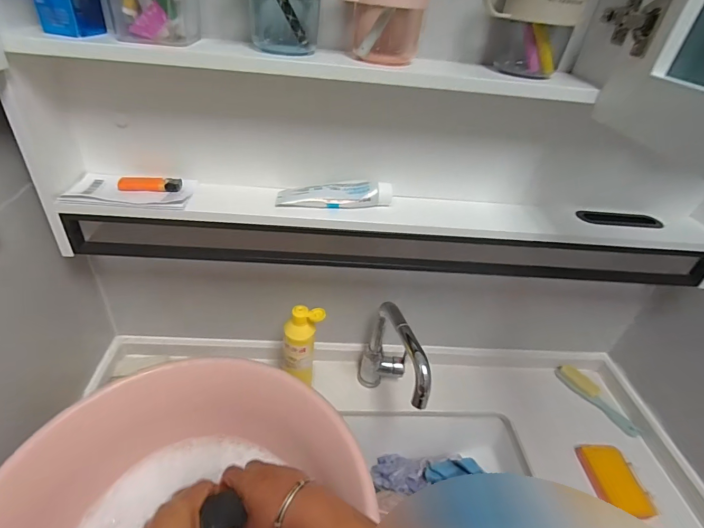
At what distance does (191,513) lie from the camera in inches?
15.34

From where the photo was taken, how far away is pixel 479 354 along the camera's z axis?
0.840m

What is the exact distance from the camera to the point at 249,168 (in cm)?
72.3

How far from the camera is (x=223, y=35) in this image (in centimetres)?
46.6

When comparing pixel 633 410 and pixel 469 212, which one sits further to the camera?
pixel 633 410

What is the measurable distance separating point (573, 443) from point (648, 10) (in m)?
0.694

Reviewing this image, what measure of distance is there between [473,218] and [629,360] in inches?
18.24

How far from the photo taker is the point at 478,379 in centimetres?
81.0

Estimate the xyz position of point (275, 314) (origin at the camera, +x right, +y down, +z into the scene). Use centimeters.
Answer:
(-17.9, 11.6, 90.2)

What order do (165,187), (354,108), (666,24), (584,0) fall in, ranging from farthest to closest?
(354,108), (165,187), (584,0), (666,24)

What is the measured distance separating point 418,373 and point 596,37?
48.9 centimetres

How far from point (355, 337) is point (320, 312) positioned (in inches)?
13.11

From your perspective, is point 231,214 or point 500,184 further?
point 500,184

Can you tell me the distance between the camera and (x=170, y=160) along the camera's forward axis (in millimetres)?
632

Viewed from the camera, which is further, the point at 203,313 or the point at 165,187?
the point at 203,313

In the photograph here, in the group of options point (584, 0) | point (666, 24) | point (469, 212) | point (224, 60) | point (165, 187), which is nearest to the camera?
point (666, 24)

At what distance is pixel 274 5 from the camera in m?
0.405

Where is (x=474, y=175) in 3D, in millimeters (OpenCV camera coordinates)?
(207, -152, 664)

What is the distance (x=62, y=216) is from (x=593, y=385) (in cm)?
97.7

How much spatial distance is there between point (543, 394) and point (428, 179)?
0.496 metres

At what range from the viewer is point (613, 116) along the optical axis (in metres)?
0.433

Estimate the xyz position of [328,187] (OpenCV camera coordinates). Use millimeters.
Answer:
(-36, -113, 563)

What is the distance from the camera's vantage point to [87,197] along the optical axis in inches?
19.31
